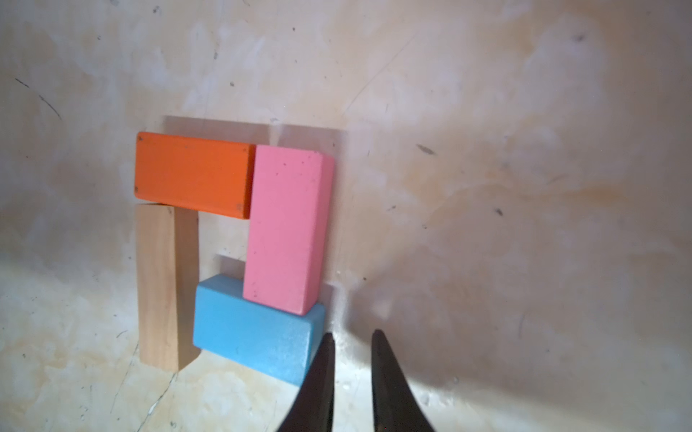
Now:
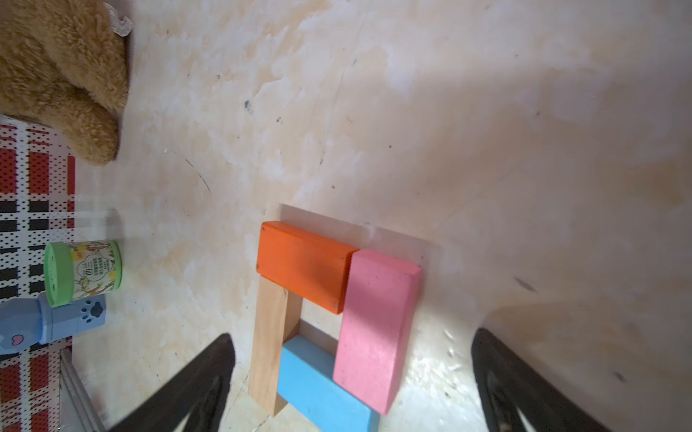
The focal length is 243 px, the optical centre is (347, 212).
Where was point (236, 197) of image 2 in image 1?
[103, 119]
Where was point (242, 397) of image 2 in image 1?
[133, 373]
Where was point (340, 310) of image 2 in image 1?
[246, 214]
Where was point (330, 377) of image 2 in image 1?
[239, 295]
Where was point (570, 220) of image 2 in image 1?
[458, 80]
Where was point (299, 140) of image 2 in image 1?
[186, 33]
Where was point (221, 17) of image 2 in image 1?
out of view
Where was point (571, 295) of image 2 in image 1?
[462, 150]
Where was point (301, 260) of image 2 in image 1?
[195, 166]
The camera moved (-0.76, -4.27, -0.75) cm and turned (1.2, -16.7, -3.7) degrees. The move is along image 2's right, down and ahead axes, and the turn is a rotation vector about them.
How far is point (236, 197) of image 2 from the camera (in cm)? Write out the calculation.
In image 1: (103, 119)
Lens distortion: small
With the camera's turn undone = (103, 119) rotated by (-1.2, 16.7, 3.7) degrees = (221, 132)
Shift in y = 132 − 197 = -65 px
Pixels from centre = 132 − 212 = -80 px
Depth = (focal length × move down − pixels from centre × move ahead) ÷ shift = (243 × (-4.27) − (-80) × (-0.75)) ÷ (-65) = (-1037.61 − 60) ÷ (-65) = -1097.61 ÷ (-65) = 16.9 cm
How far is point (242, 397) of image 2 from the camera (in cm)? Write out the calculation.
In image 1: (133, 373)
Lens distortion: small, but non-square pixels can throw off triangulation
Estimated depth ≈ 18.0 cm
